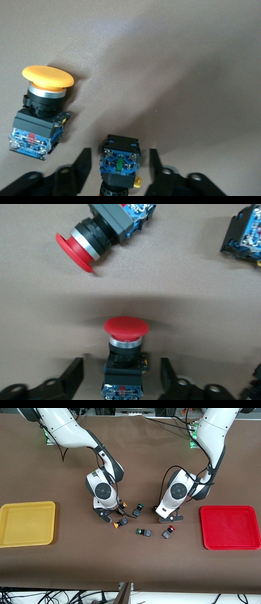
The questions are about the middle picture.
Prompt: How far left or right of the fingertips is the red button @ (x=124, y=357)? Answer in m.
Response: right by 0.004 m

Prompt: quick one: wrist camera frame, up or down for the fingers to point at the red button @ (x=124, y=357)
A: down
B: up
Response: B

